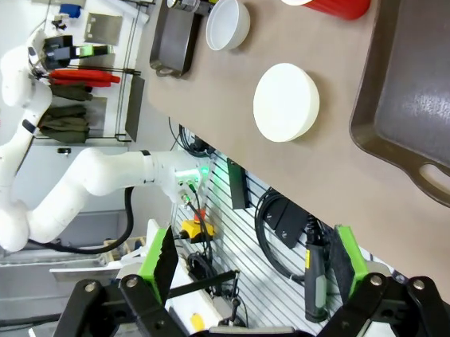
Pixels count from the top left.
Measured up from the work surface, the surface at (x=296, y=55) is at 0.0 centimeters.
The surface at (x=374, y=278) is 24.8 centimeters above the work surface.
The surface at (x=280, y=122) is 4.9 centimeters above the work surface.
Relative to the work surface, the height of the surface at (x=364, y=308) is 26.4 centimeters.
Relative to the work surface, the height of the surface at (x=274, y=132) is 5.0 centimeters.
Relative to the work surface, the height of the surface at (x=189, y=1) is 7.9 centimeters.
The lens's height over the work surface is 34.1 centimeters.
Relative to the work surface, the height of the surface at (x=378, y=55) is 1.9 centimeters.
